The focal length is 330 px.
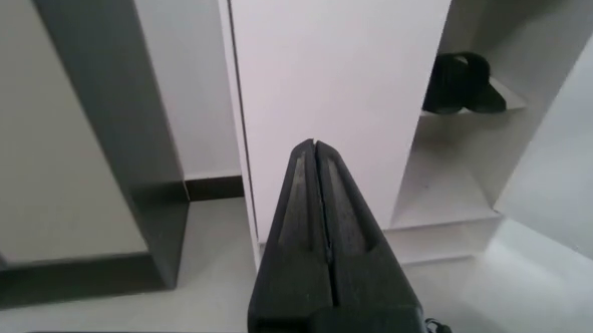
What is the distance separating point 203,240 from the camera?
2.424 ft

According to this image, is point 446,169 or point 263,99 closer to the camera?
point 263,99

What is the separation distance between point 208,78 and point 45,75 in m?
0.327

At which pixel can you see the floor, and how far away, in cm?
(199,243), 73.2 cm

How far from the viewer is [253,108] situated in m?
0.408

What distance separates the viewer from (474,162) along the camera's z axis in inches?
27.67

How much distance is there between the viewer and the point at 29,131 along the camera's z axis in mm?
389

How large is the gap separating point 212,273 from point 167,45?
0.460 metres

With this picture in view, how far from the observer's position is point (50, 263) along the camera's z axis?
1.779ft

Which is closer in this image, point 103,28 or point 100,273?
point 103,28

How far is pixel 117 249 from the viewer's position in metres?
0.544

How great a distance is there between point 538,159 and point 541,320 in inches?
12.62

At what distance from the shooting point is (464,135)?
0.736 metres

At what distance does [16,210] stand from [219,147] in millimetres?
391

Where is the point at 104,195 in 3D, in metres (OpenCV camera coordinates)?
(-0.280, 0.042, 0.468)

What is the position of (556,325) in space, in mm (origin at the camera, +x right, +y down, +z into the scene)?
(488, 299, 624)

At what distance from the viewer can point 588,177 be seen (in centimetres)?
51.0

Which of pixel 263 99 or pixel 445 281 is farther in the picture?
pixel 445 281
